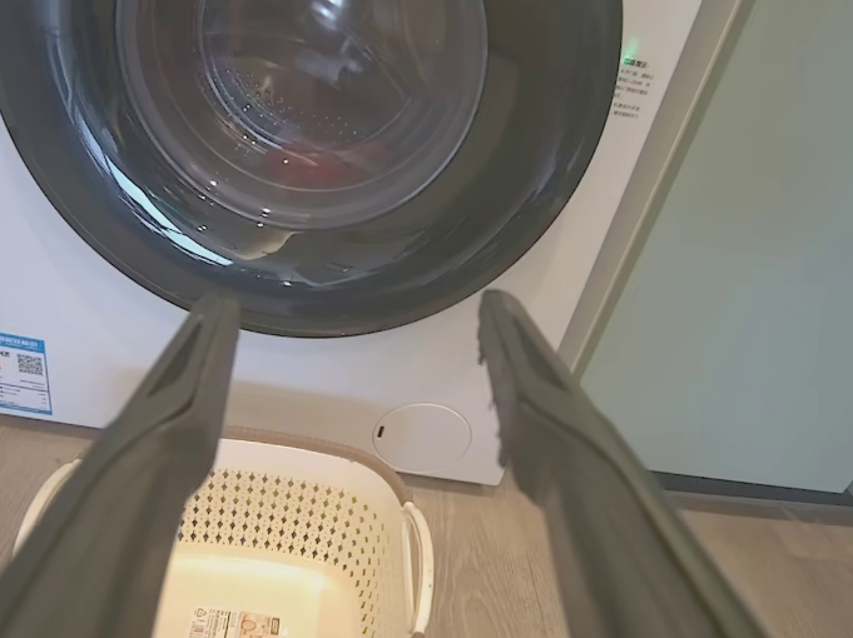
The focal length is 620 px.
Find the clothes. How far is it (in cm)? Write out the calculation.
Position in the image: (311, 170)
Edges: (268, 165), (372, 165)
Size in pixels = 372 - 268 = 104 px
True size: about 9.8 cm
Distance from the camera = focal length * true size / size in pixels = 620 * 9.8 / 104 = 58.4 cm
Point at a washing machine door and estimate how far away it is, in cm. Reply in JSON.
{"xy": [297, 41], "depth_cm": 52.7}
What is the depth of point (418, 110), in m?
0.536
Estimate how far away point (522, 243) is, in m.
0.541
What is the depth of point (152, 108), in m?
0.549
